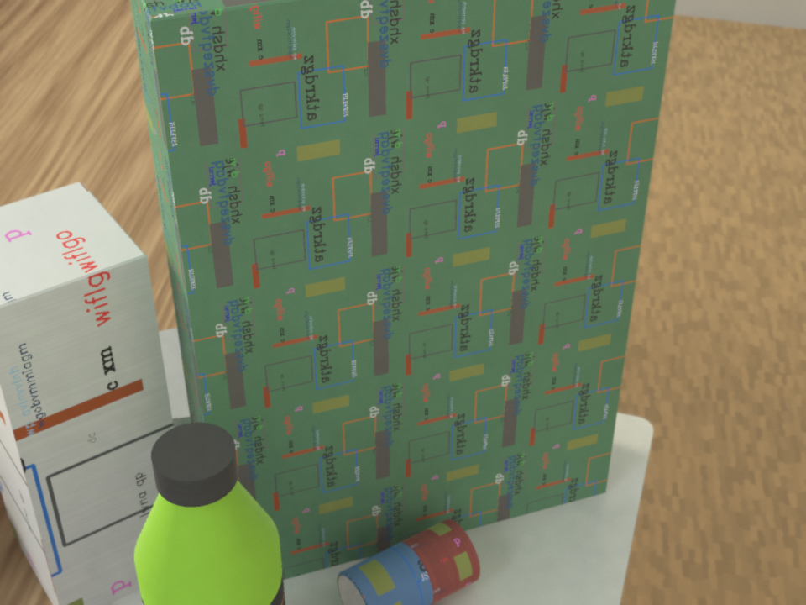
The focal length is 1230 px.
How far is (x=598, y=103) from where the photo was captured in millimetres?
502

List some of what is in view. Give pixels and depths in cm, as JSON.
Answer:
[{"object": "bottle", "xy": [206, 528], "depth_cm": 44.3}]

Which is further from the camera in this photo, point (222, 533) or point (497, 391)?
point (497, 391)

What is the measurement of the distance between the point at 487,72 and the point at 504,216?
0.069 meters

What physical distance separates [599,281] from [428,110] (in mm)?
134

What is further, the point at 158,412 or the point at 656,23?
the point at 158,412

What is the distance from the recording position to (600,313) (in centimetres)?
57.3

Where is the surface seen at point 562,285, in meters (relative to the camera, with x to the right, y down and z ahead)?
(0.072, -0.008, 0.554)

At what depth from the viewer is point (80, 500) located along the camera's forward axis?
550mm

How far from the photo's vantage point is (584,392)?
602mm

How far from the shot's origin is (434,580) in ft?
1.891

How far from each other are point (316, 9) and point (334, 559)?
290 mm

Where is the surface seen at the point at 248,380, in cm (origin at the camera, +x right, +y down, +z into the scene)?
(-6.6, 3.3, 52.5)

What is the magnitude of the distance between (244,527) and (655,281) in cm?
181.9

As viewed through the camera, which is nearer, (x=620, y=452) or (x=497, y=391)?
(x=497, y=391)

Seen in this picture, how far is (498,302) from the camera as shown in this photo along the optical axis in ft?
1.795

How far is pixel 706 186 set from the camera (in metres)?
2.443

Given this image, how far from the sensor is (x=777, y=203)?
239.5 cm
